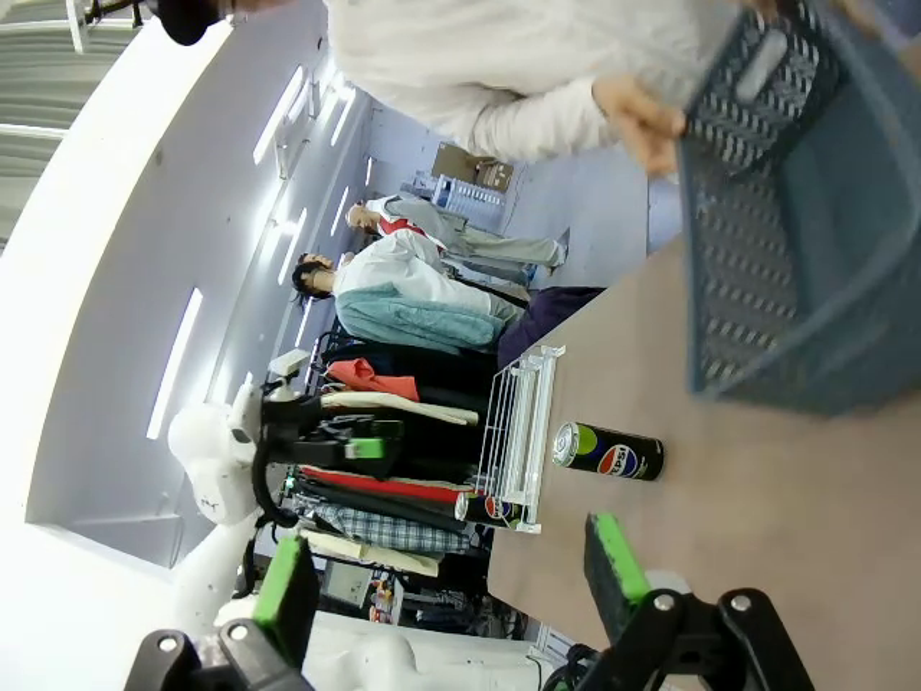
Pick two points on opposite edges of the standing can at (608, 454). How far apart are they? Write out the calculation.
Physical size ~ 5.4 cm
Edge pixels: (604, 474), (613, 430)
Size in the image = sqrt((613 - 604)**2 + (474 - 430)**2) = 45 px
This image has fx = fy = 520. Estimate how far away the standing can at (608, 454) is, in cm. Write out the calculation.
Depth = focal length * physical size / size in the image = 520 * 5.4 / 45 = 62.4 cm
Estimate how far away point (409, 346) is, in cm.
229.4
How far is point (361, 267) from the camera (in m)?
2.248
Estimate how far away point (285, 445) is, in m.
0.629
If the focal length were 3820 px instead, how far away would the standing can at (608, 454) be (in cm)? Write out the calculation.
Depth = focal length * physical size / size in the image = 3820 * 5.4 / 45 = 458.4 cm
